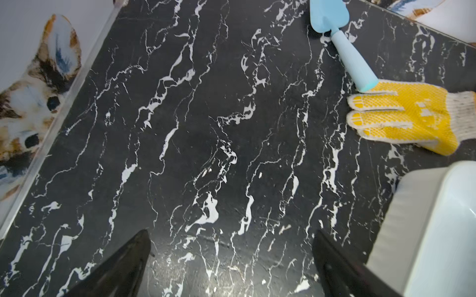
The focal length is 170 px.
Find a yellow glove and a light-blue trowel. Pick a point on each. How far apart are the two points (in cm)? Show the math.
Yellow glove: at (402, 112), depth ≈ 25.6 cm
Light-blue trowel: at (329, 12), depth ≈ 27.4 cm
Difference across the image ≈ 18.8 cm
Depth difference = 27.4 − 25.6 = 1.8 cm
Straight-line distance = √(difference across the image² + depth difference²) = √(18.8² + 1.8²) = 18.9 cm
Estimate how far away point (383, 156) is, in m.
0.265
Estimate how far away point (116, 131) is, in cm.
23.7
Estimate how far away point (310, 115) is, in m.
0.264
